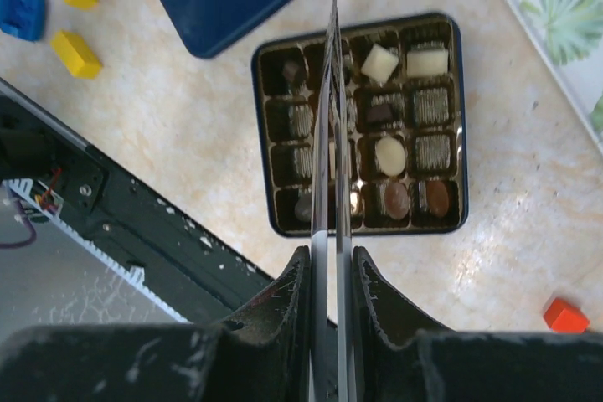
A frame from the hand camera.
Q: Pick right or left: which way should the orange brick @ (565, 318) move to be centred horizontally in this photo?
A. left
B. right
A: A
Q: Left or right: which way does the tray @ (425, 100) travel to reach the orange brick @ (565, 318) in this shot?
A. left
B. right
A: B
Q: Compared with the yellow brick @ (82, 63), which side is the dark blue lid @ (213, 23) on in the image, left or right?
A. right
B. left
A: A
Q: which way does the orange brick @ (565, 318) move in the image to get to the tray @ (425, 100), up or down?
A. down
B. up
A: B
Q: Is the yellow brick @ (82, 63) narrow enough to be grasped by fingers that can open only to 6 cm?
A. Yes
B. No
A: A
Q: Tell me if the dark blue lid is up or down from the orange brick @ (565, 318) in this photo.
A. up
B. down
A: A
